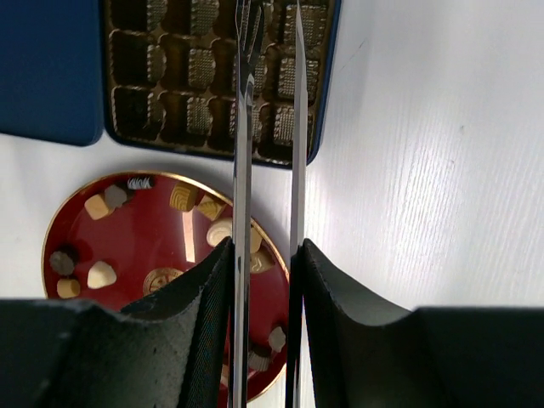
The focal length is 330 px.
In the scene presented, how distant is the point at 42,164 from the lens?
37.0 cm

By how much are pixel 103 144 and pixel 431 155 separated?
32.3 cm

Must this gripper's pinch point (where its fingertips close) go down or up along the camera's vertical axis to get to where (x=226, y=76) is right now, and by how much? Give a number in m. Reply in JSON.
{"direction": "up", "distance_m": 0.122}

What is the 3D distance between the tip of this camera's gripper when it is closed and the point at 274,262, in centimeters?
19.4

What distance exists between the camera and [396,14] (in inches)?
10.44

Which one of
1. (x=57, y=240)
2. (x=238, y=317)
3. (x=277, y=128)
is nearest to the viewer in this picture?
(x=238, y=317)

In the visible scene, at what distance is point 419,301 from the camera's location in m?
0.332

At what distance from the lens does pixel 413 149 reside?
0.958 feet

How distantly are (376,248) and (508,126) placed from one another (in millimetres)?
152

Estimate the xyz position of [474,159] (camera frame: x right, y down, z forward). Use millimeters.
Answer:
(174, -38, 285)

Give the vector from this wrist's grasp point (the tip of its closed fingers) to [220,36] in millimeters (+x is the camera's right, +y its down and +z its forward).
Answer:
(-37, -145, 102)

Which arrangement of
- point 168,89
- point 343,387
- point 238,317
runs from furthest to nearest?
1. point 168,89
2. point 238,317
3. point 343,387

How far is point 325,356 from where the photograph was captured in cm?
7.2

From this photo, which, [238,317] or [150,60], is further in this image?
[150,60]

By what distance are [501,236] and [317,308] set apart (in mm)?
291

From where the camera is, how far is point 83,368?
1.29 inches

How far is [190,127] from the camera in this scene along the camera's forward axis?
29.3cm

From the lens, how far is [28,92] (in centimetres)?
34.7

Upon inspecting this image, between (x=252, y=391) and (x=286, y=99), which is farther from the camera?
(x=252, y=391)

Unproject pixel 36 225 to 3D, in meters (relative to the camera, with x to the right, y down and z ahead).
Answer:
(-0.285, 0.027, 0.397)

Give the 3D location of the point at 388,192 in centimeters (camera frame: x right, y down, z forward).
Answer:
(10.7, -1.0, 30.7)

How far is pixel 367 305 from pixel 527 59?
0.287 meters

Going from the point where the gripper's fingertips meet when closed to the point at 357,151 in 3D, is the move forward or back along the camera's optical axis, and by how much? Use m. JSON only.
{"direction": "forward", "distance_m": 0.152}

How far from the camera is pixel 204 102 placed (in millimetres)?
273

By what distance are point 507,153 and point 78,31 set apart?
407mm

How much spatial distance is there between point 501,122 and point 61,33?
411 millimetres
